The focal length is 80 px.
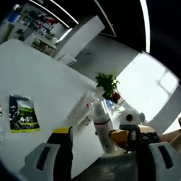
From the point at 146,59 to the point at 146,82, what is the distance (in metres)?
0.837

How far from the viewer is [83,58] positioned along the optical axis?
11.033ft

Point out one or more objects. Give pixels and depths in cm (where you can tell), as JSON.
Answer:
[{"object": "tube", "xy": [80, 107], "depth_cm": 30.9}, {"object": "potted plant", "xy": [107, 83], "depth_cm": 106.3}, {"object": "green sachet", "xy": [21, 117]}]

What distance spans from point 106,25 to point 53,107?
3455 mm

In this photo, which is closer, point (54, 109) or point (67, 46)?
point (54, 109)

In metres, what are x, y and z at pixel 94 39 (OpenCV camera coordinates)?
(0.128, -2.483, 3.338)

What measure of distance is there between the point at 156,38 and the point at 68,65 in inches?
100.72

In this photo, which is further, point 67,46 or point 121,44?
point 121,44

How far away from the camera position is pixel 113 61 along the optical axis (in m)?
2.657

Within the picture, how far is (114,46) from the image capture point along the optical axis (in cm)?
273.3

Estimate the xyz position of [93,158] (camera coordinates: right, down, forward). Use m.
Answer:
(0.001, 0.278, 0.241)

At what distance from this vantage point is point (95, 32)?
8.022 feet

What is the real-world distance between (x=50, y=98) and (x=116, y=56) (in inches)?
111.14

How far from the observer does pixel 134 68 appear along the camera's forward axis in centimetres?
224.0

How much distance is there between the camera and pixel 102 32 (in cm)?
313.1

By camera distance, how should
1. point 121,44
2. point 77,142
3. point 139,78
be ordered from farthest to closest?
point 121,44 > point 139,78 > point 77,142

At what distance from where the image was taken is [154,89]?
5.920ft

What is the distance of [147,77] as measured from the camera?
1.967 m
